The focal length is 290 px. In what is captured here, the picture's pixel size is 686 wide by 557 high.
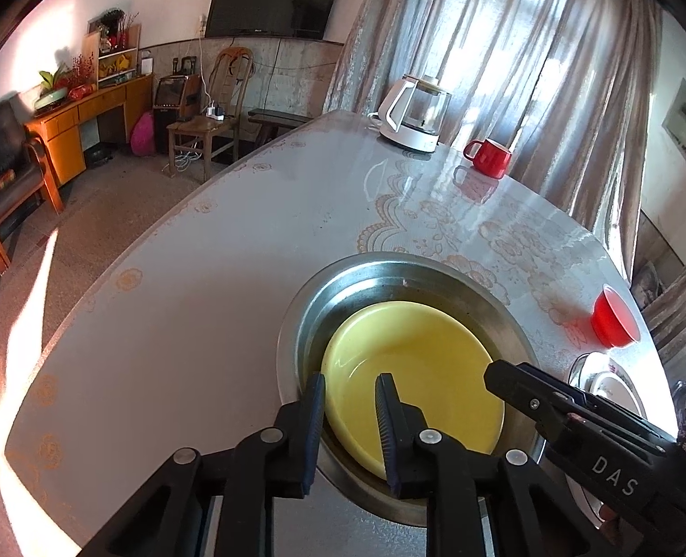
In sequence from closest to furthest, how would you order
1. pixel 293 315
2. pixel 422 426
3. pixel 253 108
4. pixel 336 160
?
1. pixel 422 426
2. pixel 293 315
3. pixel 336 160
4. pixel 253 108

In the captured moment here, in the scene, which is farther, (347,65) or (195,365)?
(347,65)

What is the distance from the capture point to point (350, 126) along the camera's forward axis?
61.9 centimetres

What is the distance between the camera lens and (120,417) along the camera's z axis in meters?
0.124

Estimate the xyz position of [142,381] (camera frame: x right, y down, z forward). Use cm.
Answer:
(-13.4, 6.4, 14.6)

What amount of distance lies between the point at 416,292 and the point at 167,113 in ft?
8.319

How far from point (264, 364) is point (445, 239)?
270mm

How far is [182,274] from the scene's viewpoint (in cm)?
21.6

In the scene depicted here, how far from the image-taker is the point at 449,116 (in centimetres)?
151.1

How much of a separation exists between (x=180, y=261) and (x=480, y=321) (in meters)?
0.255

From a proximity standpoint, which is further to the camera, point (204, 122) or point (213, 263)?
point (204, 122)

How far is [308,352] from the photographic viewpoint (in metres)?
0.146

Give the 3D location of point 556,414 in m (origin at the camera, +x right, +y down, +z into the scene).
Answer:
(0.085, 0.052, 0.081)

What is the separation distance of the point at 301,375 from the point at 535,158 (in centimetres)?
199.7

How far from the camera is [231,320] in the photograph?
0.198 metres

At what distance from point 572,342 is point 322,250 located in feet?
1.100

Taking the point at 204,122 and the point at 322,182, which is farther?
the point at 204,122

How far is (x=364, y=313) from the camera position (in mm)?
170

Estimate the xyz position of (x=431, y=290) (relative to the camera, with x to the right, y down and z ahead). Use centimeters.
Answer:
(6.6, 0.8, 20.7)

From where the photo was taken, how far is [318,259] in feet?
0.862

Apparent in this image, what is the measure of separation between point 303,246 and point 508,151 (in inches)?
25.03

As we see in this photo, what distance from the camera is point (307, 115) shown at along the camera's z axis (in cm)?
182.8

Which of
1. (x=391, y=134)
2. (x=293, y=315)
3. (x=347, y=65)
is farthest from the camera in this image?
(x=347, y=65)
